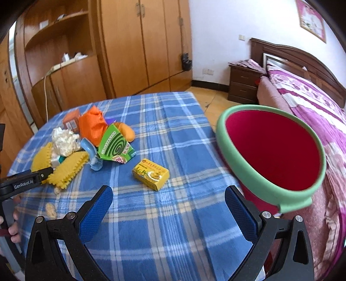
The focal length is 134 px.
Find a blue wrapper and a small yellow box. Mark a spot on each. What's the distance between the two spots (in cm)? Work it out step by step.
Blue wrapper: pixel (91, 155), depth ≈ 20.4 cm
Small yellow box: pixel (150, 173), depth ≈ 16.0 cm
Difference in the image plane ≈ 11.2 cm
Depth difference = 20.4 - 16.0 = 4.4 cm
Straight-line distance = sqrt(difference in the image plane^2 + depth difference^2) = sqrt(11.2^2 + 4.4^2) = 12.0 cm
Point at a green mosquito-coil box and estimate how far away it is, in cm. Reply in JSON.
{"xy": [114, 144], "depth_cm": 20.3}
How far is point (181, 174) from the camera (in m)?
0.18
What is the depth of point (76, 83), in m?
0.62
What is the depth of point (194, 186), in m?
0.16
